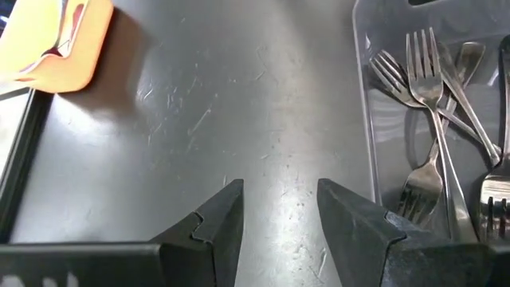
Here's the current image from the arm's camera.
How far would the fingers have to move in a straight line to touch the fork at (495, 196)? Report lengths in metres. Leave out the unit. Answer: 0.167
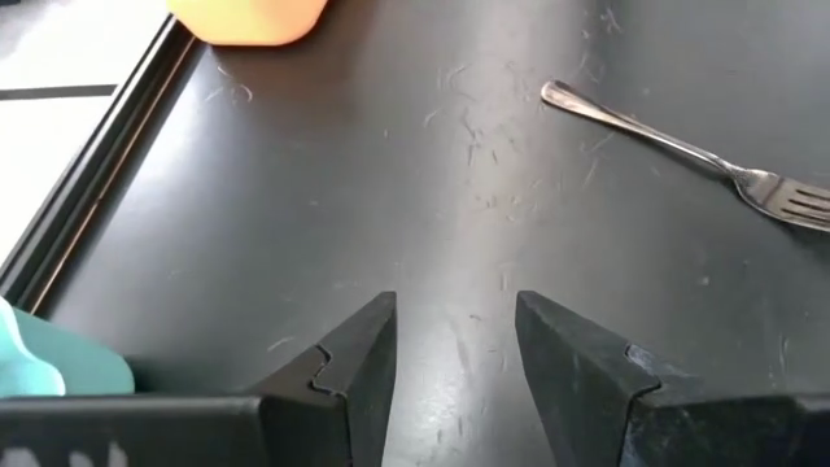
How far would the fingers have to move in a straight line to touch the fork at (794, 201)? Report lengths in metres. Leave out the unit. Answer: 0.196
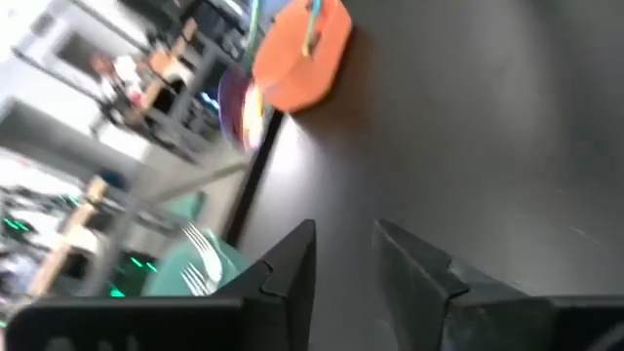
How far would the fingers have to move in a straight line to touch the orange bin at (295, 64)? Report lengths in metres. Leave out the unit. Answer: 0.372
